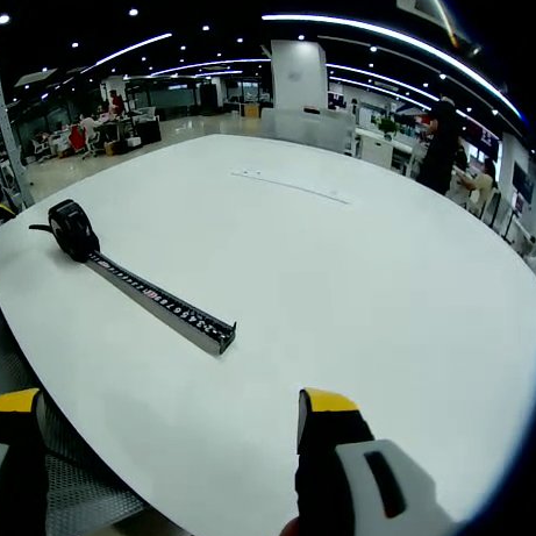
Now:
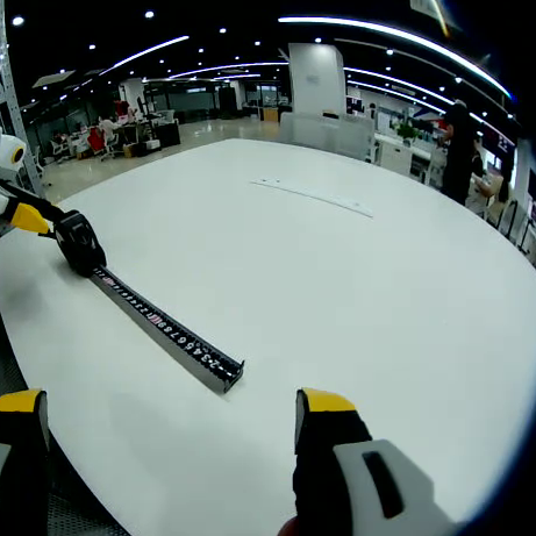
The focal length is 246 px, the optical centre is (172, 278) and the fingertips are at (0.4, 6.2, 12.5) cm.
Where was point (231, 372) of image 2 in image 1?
[224, 334]
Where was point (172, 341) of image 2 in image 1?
[168, 311]
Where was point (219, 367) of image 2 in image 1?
[213, 331]
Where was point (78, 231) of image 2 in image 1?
[74, 218]
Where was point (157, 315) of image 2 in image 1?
[152, 291]
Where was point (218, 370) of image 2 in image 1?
[212, 333]
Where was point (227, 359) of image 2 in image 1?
[220, 324]
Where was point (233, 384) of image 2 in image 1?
[227, 345]
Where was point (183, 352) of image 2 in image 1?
[179, 320]
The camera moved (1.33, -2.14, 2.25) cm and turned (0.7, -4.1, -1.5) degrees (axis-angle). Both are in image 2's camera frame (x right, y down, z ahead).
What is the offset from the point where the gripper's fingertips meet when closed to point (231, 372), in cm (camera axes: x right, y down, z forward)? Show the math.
Match in image 1: (224, 334)
Lens distortion: too large to triangulate
Estimated depth ≈ 18.5 cm
Right of the camera ≈ 4.7 cm
Down from the camera ≈ 7.6 cm
Offset = (right, down, depth) - fingertips = (4.7, 7.6, 18.5) - (0.4, 6.2, 12.5) = (4.3, 1.4, 6.0) cm
Between the fingers? no
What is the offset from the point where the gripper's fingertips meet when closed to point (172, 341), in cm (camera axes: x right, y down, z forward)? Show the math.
Match in image 1: (168, 311)
Lens distortion: small
Corrected for the turn = (168, 311) rotated by (-0.7, 4.1, 1.5) degrees = (185, 314)
Disparity in y = 314 - 341 = -27 px
Pixels from centre = 314 - 278 = 36 px
Depth = (focal length × move down - pixels from centre × move ahead) / disparity = (246 × (-2.14) - 36 × 2.25) / (-27) = (-526.44 - 81) / (-27) = -607.44 / (-27) = 22.5 cm
Right of the camera = (x - centre x) × depth / focal length = (172 - 172) × 22.5 / 246 = 0.0 cm
Down from the camera = (y - centre y) × depth / focal length = (341 - 278) × 22.5 / 246 = 5.8 cm
Offset = (right, down, depth) - fingertips = (0.0, 5.8, 22.5) - (0.4, 6.2, 12.5) = (-0.4, -0.4, 10.0) cm
Between the fingers? no
